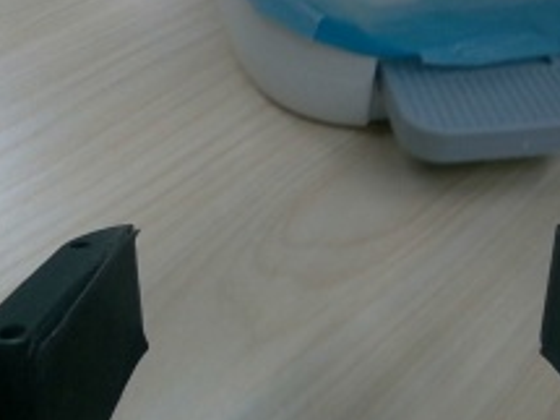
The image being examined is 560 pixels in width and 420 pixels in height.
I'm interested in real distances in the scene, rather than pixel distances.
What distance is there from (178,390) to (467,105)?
11.6cm

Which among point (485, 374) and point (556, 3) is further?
point (556, 3)

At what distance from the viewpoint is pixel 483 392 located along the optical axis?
140mm

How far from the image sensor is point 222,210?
0.181 metres

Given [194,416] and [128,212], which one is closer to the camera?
[194,416]

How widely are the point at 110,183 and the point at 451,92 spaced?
11.4 cm

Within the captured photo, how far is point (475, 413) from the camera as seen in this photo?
0.137 metres

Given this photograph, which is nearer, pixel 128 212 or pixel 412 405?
pixel 412 405

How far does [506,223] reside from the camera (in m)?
0.176

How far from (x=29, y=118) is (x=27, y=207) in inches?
1.78

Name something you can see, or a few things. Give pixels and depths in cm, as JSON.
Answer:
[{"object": "bag", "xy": [472, 27], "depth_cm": 17.3}]

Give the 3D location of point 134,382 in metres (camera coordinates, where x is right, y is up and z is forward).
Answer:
(-0.037, -0.044, 0.144)

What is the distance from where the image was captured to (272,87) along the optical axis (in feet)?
0.683

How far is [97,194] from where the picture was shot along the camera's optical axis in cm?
18.7

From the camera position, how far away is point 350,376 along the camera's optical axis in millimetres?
144

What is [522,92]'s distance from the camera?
17.2 centimetres

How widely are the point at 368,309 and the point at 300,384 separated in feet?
0.095

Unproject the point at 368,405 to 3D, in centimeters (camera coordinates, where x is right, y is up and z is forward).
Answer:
(2.2, -4.8, 13.9)
